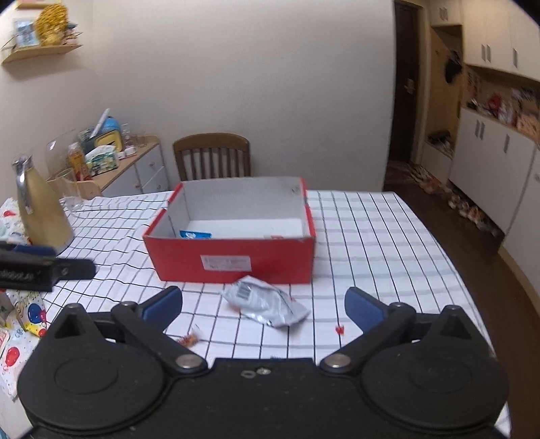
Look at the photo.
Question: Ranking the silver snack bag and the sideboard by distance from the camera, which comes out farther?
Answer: sideboard

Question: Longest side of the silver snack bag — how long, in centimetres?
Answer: 12.4

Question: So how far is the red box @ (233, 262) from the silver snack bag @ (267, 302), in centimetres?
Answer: 8.4

